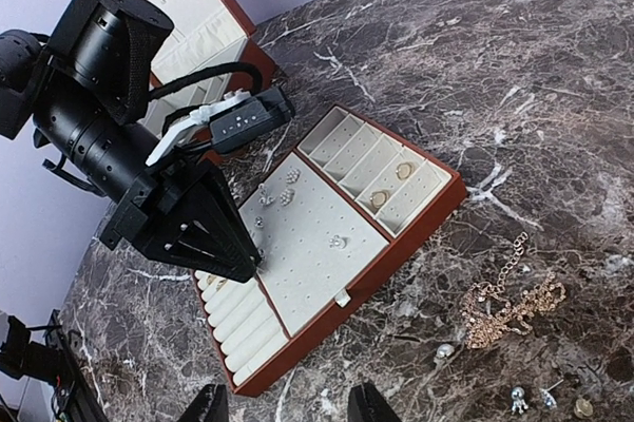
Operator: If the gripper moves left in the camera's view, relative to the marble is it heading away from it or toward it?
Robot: away from it
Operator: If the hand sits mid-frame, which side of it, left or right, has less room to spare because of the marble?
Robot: right
